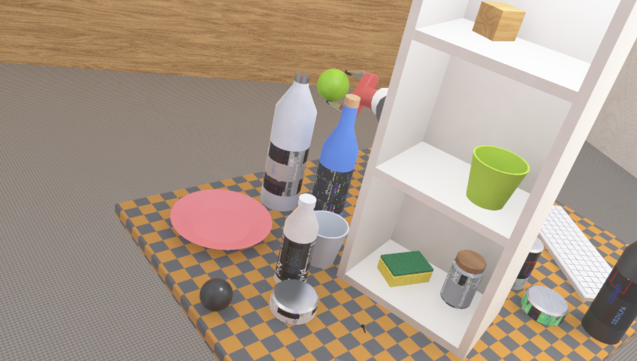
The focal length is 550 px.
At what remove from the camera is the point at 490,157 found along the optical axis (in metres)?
0.937

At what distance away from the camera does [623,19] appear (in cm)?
66.4

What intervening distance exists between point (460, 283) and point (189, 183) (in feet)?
6.409

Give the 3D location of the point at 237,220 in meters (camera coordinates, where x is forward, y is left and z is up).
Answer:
(1.177, 0.171, -0.085)

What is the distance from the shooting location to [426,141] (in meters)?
1.077

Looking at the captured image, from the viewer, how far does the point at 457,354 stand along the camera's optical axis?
0.971m

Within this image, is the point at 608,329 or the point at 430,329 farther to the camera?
the point at 608,329

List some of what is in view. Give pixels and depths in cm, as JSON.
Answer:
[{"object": "bottle", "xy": [289, 146], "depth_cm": 115.8}, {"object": "jar", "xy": [463, 279], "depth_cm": 101.4}, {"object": "keyboard", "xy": [574, 254], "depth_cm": 129.9}]

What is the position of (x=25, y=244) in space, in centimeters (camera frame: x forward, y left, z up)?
(216.8, 114.6, -25.1)

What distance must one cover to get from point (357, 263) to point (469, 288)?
221 mm

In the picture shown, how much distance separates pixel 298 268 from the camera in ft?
3.305

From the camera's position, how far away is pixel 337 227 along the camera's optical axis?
1.124 meters

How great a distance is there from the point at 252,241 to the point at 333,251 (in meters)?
0.166

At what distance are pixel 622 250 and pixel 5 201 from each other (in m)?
2.313

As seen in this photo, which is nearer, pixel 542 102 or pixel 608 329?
pixel 542 102

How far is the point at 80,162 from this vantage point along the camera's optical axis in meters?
2.717

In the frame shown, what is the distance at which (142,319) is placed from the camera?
196.9 cm
